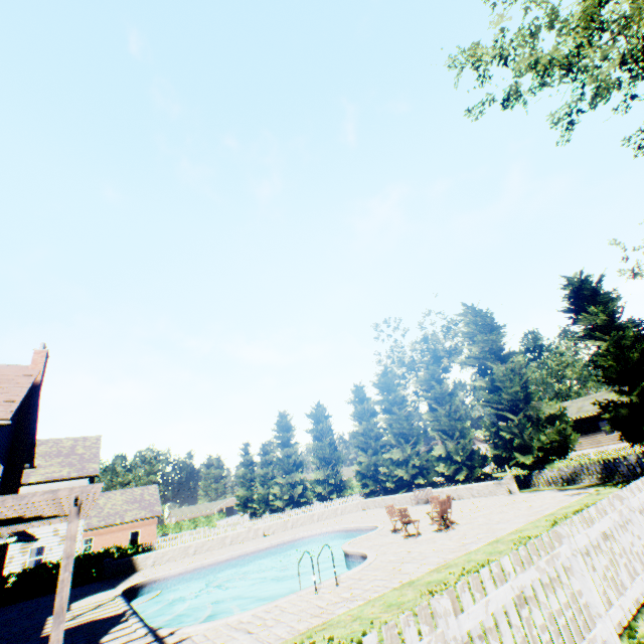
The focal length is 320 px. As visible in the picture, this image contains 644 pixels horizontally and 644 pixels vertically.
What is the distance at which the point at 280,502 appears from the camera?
41.9m

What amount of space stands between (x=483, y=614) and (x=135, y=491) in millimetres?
58002

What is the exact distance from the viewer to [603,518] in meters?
5.10

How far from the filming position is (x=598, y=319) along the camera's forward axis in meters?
19.9

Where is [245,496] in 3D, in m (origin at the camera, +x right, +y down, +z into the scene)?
(-12.77, 28.96, 53.41)

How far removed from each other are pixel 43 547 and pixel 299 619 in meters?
38.3

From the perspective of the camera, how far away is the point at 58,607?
15.9ft

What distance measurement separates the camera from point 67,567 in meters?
5.08

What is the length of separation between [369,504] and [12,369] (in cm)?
2782

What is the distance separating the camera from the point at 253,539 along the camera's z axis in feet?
78.6

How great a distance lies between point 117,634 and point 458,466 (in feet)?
75.9

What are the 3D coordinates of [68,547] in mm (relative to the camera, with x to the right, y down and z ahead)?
(-4074, 3637, 5184)

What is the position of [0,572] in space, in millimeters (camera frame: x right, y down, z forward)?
(-14009, 10896, 14031)

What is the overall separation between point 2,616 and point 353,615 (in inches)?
713

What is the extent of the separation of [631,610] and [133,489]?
58417 mm

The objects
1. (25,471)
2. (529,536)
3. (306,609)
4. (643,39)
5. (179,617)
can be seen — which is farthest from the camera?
(25,471)

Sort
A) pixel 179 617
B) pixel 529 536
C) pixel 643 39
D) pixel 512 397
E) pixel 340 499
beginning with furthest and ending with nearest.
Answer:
pixel 340 499 → pixel 512 397 → pixel 179 617 → pixel 643 39 → pixel 529 536

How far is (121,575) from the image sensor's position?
19.5 metres

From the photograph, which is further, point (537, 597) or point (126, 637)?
point (126, 637)

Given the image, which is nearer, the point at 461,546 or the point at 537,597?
the point at 537,597

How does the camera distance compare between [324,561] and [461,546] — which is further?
[324,561]

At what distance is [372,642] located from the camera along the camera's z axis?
8.09ft

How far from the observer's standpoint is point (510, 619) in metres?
3.26
